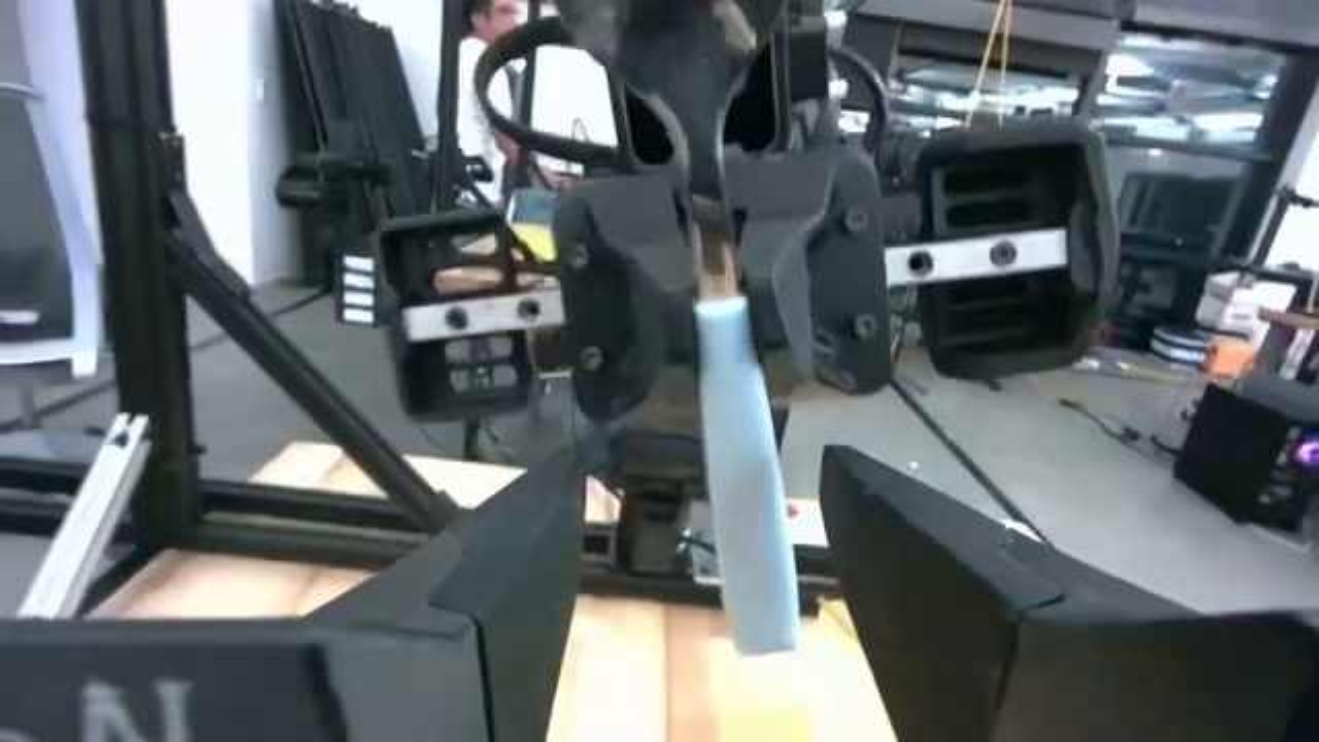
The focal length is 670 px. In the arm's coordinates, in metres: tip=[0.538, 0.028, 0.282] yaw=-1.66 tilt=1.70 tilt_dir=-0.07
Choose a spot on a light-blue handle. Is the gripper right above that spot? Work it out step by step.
Light-blue handle: at (742, 495)
Spot straight below the gripper: (721, 477)
Error right in the picture ≈ 0.005 m
Error up in the picture ≈ 0.005 m (as if seen from straight overhead; perspective puts the point's pixel below the landing spot)
Picture right, in the arm's axes = (cos(yaw), sin(yaw)) = (cos(-1.66), sin(-1.66)) = (-0.089, -0.996)
Picture up, in the arm's axes = (-sin(yaw), cos(yaw)) = (0.996, -0.089)
Move = error right × picture right + error up × picture up = 0.005 × (-0.089, -0.996) + 0.005 × (0.996, -0.089) = (0.005, -0.005) m
Target = tip + move = (0.538, 0.028) + (0.005, -0.005) = (0.543, 0.023) m
Length of the move = √(0.005² + (-0.005)²) = 0.007 m
Lined up (within 0.02 m)? 0.007 < 0.02, so yes
